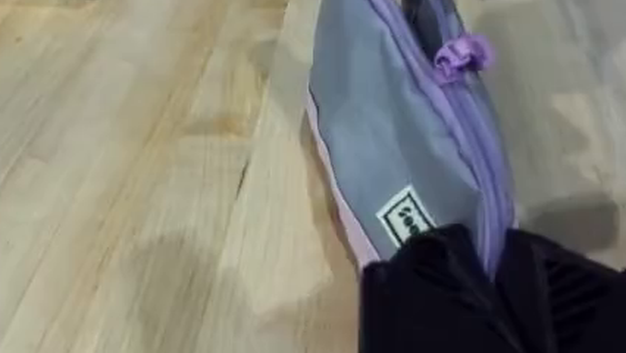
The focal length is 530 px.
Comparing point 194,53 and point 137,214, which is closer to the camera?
point 137,214

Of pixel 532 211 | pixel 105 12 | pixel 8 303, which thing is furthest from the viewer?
pixel 105 12

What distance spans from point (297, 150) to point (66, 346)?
0.527 ft

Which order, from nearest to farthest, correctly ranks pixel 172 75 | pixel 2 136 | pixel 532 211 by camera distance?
1. pixel 532 211
2. pixel 2 136
3. pixel 172 75

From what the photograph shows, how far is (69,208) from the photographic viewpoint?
0.308m

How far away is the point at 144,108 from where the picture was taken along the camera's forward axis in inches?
14.26

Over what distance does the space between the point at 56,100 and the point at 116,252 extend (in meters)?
0.141

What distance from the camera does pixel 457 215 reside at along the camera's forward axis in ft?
0.666

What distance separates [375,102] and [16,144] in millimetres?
238

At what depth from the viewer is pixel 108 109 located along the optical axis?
364 millimetres

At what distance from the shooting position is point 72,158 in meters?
0.334

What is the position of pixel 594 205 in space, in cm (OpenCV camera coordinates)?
(16.0, 1.6, 29.4)

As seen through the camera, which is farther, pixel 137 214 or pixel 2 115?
pixel 2 115

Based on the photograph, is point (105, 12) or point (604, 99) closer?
point (604, 99)

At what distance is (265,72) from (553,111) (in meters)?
0.198

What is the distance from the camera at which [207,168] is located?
32.4cm

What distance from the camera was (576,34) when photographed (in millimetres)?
403

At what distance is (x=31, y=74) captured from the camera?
0.390 m

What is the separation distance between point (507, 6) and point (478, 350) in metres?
0.384

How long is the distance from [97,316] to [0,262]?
0.217ft

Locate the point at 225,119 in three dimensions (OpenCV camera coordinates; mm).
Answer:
(-56, -36, 352)

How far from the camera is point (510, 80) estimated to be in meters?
0.370

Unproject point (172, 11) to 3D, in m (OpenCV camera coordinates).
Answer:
(-0.111, -0.131, 0.440)
